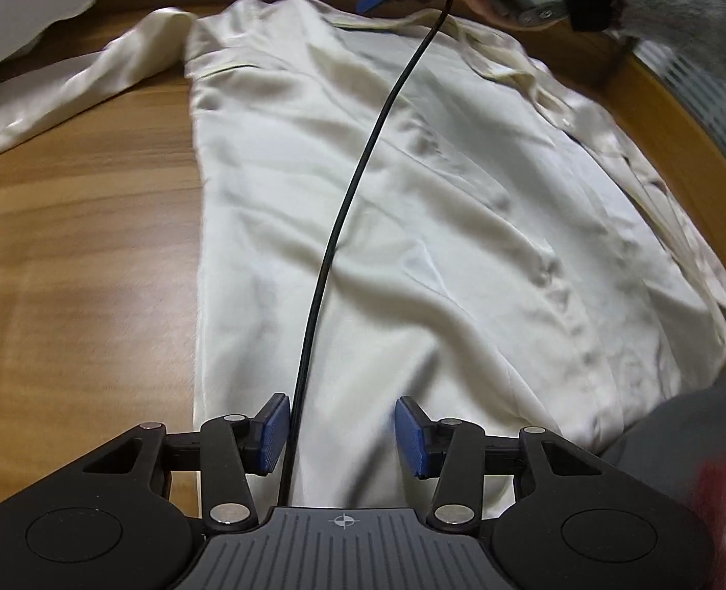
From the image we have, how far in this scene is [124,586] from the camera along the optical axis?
3.4 centimetres

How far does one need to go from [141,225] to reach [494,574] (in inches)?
8.76

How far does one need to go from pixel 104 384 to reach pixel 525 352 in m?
0.21

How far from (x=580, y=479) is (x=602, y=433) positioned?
0.15m

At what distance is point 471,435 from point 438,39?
1.653 ft

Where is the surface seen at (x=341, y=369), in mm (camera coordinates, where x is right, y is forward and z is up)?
(-10, 167, -33)

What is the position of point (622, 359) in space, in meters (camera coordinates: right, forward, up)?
(0.181, 0.217, -0.043)

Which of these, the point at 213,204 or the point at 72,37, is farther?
the point at 72,37

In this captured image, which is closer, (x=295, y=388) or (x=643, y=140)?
(x=295, y=388)

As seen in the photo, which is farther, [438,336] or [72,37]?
[72,37]

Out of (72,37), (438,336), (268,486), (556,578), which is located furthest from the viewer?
(72,37)

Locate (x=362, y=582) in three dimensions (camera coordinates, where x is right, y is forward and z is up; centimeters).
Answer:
(0.0, 4.3, -4.1)

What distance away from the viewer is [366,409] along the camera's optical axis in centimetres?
15.7

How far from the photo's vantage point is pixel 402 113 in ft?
0.89

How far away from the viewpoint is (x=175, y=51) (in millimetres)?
261

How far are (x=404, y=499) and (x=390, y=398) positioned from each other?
0.04 meters

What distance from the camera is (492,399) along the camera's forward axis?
0.535ft

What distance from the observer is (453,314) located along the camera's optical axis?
0.575ft

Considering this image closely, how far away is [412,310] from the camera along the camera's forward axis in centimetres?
18.1

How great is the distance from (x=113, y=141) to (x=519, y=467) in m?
0.30

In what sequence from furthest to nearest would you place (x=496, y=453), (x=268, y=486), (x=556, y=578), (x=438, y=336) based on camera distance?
(x=438, y=336), (x=268, y=486), (x=496, y=453), (x=556, y=578)

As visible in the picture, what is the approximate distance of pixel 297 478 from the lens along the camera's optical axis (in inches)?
5.52

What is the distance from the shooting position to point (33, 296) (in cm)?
14.9
